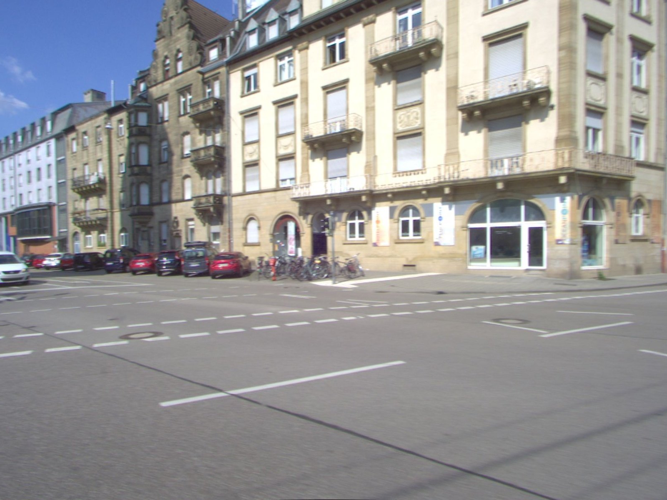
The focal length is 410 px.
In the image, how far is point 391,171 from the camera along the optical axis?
78.4 feet

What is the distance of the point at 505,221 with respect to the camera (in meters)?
20.4

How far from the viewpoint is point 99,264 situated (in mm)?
35325

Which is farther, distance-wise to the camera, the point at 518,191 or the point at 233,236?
the point at 233,236

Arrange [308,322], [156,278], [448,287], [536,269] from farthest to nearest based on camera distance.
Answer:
[156,278] → [536,269] → [448,287] → [308,322]

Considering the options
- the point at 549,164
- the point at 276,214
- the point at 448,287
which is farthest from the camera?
the point at 276,214

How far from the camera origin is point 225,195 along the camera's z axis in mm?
32405

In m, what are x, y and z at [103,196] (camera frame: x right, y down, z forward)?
(-25.28, -5.58, 44.44)

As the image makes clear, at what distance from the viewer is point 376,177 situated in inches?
951

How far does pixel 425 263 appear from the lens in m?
22.6

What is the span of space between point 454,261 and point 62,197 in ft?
170

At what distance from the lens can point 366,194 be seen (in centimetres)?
2388

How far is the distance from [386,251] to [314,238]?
5.68 meters

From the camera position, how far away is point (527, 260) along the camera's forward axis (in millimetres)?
19823

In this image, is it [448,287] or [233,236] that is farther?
[233,236]

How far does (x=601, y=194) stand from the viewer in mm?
19689

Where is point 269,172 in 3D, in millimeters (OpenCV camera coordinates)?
(-4661, -5377, 29698)

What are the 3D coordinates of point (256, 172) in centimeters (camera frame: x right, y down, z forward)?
(-578, -559, 3076)

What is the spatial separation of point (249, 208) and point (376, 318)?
23.3 m

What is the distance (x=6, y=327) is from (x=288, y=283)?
39.7ft

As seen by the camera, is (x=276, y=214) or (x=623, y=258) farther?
(x=276, y=214)

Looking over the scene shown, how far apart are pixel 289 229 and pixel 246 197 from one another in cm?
478

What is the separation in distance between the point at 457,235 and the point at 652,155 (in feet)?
36.4
